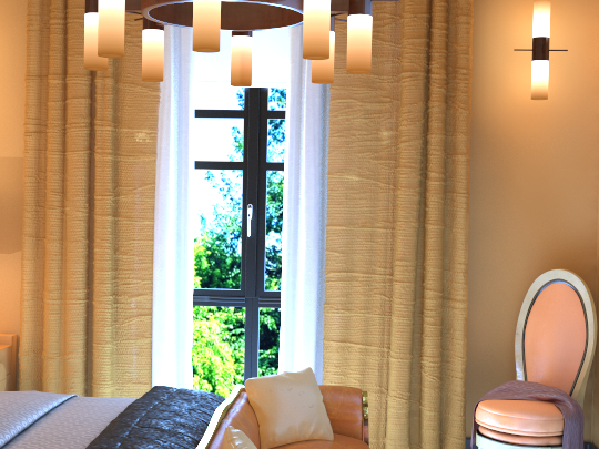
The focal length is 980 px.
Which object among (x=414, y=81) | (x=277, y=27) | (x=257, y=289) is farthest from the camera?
(x=257, y=289)

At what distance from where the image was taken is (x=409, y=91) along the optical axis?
17.0ft

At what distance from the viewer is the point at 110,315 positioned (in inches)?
209

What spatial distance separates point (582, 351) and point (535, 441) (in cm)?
62

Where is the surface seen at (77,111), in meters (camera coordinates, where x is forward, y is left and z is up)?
(5.27, 1.20, 0.61)

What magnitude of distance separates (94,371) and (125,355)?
19cm

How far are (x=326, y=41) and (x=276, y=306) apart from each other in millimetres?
2783

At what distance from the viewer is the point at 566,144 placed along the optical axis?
17.6 ft

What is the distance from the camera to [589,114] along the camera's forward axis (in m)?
5.35

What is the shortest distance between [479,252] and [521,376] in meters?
0.70

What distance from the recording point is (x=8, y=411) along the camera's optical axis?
3.94 meters

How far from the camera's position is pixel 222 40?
567 centimetres

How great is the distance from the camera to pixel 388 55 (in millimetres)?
5251

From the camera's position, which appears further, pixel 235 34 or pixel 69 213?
pixel 69 213

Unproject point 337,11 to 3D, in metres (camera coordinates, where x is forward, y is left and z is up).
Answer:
(3.52, -0.14, 0.76)

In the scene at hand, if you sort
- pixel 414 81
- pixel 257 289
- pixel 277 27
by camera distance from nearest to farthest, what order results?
1. pixel 277 27
2. pixel 414 81
3. pixel 257 289

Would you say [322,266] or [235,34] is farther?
[322,266]

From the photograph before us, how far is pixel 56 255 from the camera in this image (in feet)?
17.4

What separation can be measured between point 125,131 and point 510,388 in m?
2.44

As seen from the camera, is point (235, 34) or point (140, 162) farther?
point (140, 162)

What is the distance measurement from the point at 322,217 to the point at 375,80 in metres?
0.79

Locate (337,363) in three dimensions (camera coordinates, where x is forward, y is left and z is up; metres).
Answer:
(5.31, -0.21, -0.75)

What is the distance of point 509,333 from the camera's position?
5.40 m
